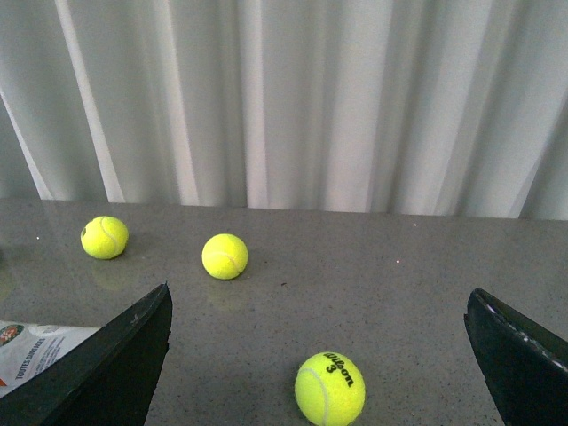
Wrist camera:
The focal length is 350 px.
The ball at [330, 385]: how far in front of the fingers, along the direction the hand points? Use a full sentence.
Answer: Along where the gripper points, the separation between its tips and the ball at [330, 385] is 0.124 metres.
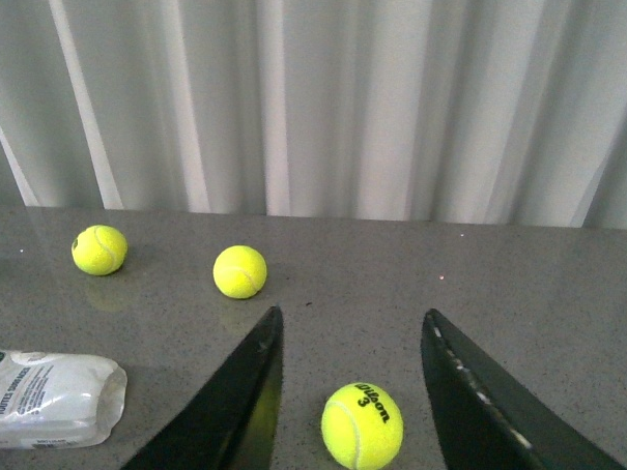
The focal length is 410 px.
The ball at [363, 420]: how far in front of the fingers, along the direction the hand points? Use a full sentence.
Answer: Along where the gripper points, the separation between its tips and the ball at [363, 420] is 0.126 metres.
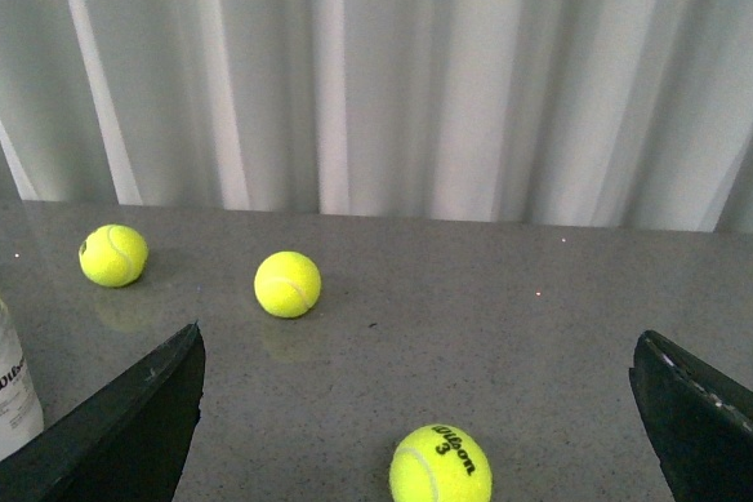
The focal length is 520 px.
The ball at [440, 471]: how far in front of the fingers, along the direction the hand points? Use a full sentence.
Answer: Along where the gripper points, the separation between its tips and the ball at [440, 471] is 0.123 metres.
